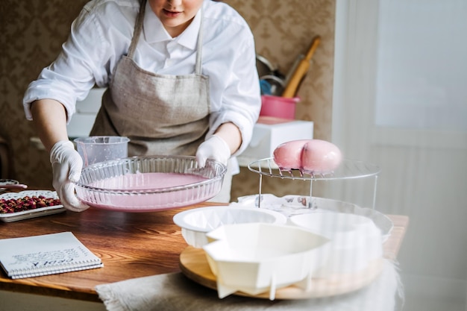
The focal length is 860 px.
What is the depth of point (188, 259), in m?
1.310
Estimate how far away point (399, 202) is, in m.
1.160
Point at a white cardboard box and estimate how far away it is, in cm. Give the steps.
Pixel: (274, 139)
Endpoints: (237, 156), (312, 121)
Apparent size = sqrt((312 - 237)^2 + (156 - 121)^2) = 83 px
Physical size ≈ 22.9 cm
Distance = focal length * physical size / apparent size = 860 * 22.9 / 83 = 237.3 cm
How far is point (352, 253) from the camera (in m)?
1.216
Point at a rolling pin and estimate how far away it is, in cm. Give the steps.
Pixel: (301, 70)
Endpoints: (286, 96), (318, 36)
Apparent size = sqrt((318 - 286)^2 + (96 - 36)^2) = 68 px
Physical size ≈ 20.2 cm
Distance = focal length * physical size / apparent size = 860 * 20.2 / 68 = 255.5 cm
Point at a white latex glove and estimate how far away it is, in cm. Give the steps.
Pixel: (66, 174)
Endpoints: (61, 140), (73, 211)
Apparent size = sqrt((73 - 61)^2 + (211 - 140)^2) = 72 px
Physical size ≈ 13.0 cm
Distance = focal length * physical size / apparent size = 860 * 13.0 / 72 = 155.3 cm
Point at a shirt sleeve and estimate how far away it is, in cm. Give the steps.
Pixel: (239, 90)
Endpoints: (233, 154), (245, 23)
Apparent size = sqrt((245 - 233)^2 + (154 - 23)^2) = 132 px
Physical size ≈ 29.4 cm
Distance = focal length * physical size / apparent size = 860 * 29.4 / 132 = 191.5 cm
